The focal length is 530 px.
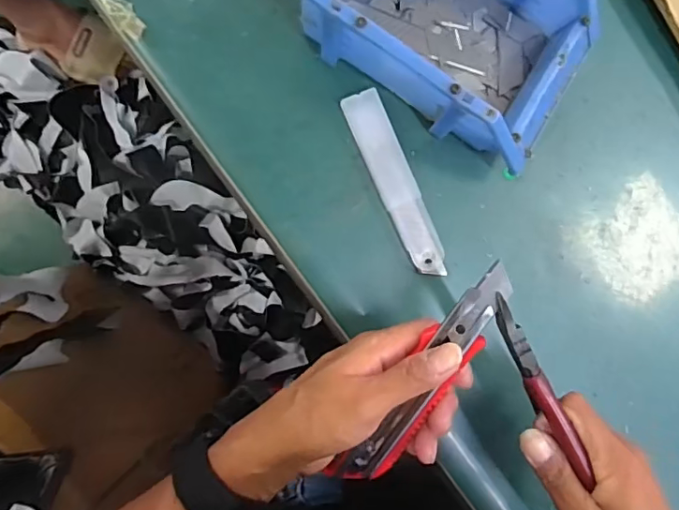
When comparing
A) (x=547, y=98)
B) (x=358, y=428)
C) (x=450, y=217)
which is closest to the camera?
(x=358, y=428)

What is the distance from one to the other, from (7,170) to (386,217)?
0.809 meters

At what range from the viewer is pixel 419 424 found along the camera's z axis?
303 millimetres

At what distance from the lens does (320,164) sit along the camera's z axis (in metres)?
0.357

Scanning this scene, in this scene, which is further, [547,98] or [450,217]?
[450,217]

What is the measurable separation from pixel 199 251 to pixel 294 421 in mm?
698

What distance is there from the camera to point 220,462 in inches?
11.49

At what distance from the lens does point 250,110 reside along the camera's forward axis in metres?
0.354

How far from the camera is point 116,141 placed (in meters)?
0.906

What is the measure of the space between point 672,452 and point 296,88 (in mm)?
384

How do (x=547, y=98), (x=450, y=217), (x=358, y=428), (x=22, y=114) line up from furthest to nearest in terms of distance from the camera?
(x=22, y=114), (x=450, y=217), (x=547, y=98), (x=358, y=428)

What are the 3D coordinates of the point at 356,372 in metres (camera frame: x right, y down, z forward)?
(0.010, 0.063, 0.284)

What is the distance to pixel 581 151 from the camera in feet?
1.208

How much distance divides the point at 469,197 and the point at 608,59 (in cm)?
14.4

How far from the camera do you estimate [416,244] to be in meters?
0.356

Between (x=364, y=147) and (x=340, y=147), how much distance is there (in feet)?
0.054

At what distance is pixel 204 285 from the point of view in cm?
93.4

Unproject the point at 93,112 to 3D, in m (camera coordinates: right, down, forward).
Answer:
(-0.391, -0.228, 0.905)

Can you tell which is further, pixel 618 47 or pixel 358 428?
pixel 618 47

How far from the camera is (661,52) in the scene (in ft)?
1.193

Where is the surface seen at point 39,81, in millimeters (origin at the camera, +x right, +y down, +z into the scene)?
(-506, -297, 974)

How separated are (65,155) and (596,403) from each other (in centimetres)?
85.8
